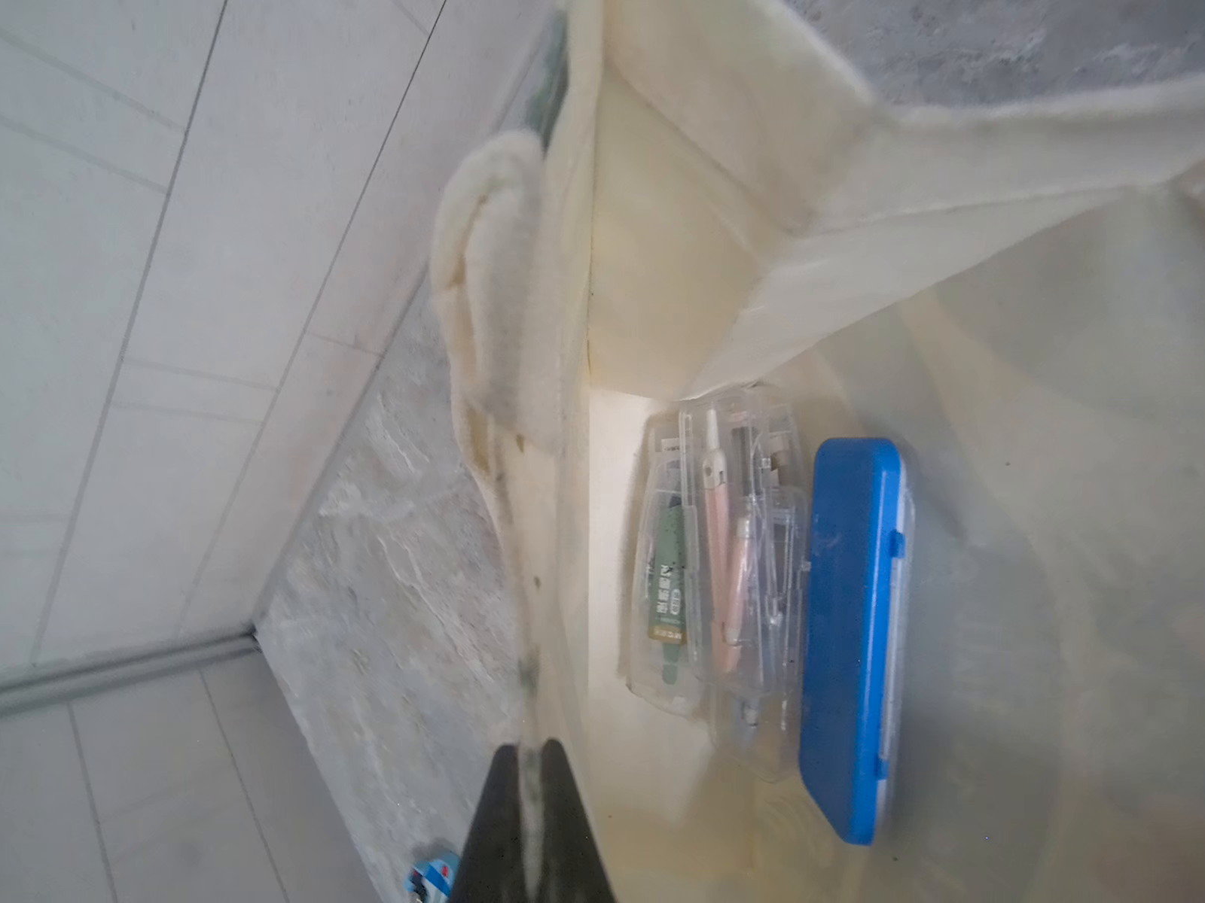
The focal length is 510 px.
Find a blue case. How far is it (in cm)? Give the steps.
Position in the image: (861, 500)
Endpoints: (842, 838), (864, 439)
Size in the image = sqrt((864 - 842)**2 + (838 - 439)**2) = 400 px
Actual size ~ 18.0 cm
Distance = focal length * actual size / size in the image = 510 * 18.0 / 400 = 22.9 cm
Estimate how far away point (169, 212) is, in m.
0.337
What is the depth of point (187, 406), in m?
0.431
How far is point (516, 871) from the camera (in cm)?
6.4
